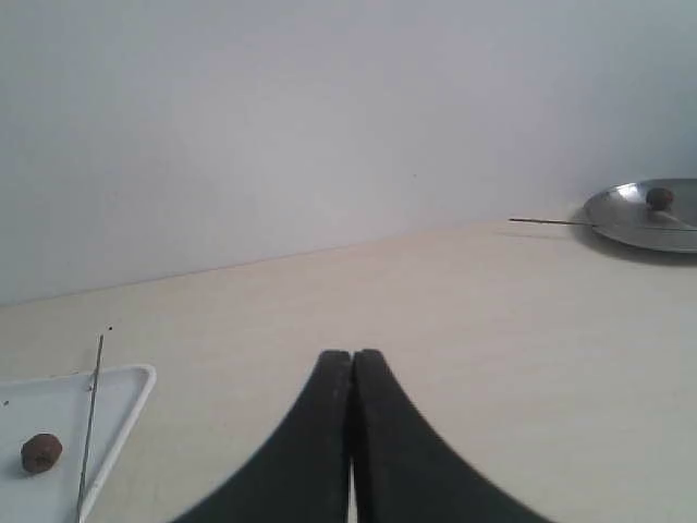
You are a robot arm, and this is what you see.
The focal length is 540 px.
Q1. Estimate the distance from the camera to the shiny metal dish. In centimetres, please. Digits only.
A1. 64.5

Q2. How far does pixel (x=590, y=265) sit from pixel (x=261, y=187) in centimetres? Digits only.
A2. 38.4

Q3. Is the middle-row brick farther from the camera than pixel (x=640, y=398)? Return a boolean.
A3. Not in the image.

